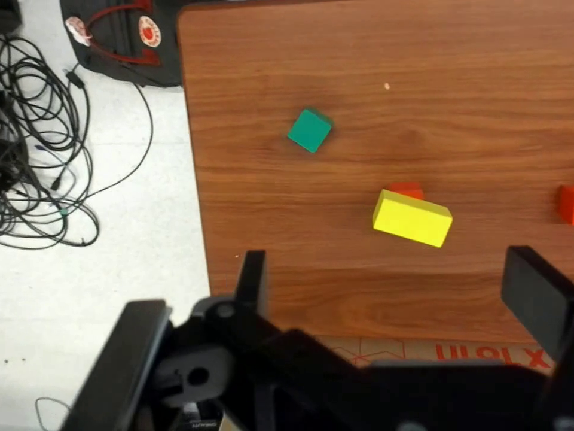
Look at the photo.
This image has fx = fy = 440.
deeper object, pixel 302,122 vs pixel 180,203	pixel 180,203
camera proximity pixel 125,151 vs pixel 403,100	pixel 403,100
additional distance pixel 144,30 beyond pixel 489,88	68.1 centimetres
